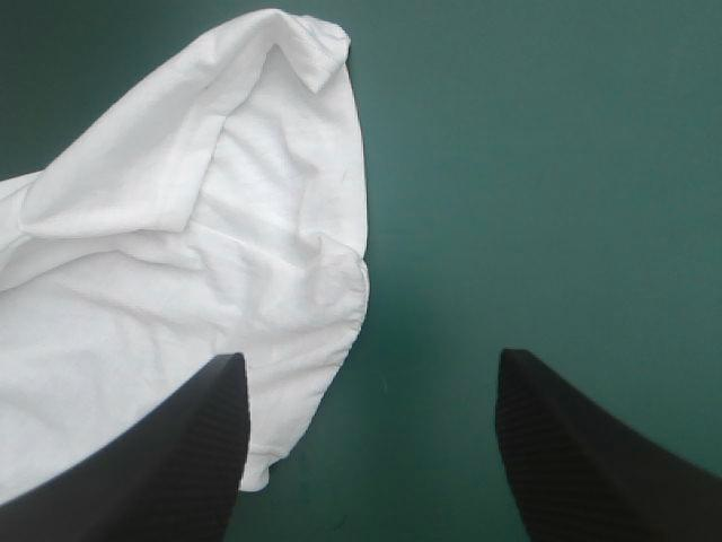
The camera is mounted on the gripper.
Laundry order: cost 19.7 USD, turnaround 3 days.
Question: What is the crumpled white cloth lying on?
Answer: The white cloth is lying on a dark green surface.

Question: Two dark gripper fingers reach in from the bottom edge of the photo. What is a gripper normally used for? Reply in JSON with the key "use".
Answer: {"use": "grasping and holding objects"}

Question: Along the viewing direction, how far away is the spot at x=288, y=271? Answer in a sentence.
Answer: From the lens, the spot at x=288, y=271 is about 295 millimetres away.

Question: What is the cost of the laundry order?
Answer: The laundry order costs 19.7 USD.

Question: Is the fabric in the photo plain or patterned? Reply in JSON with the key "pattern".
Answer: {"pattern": "plain"}

